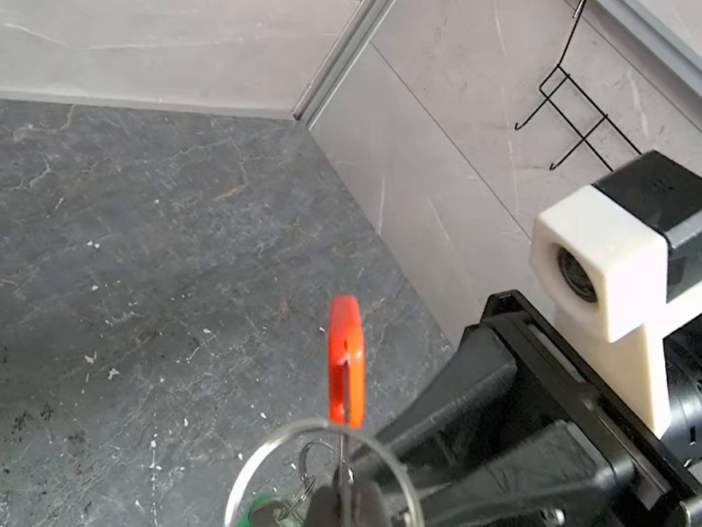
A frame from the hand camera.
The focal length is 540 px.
The camera is separated from pixel x=136, y=11 by 66cm.
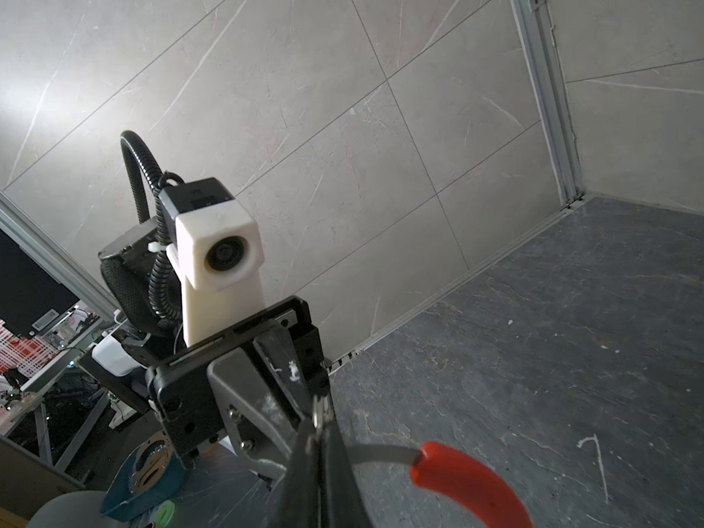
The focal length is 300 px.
The camera is separated from pixel x=494, y=253 by 80cm.
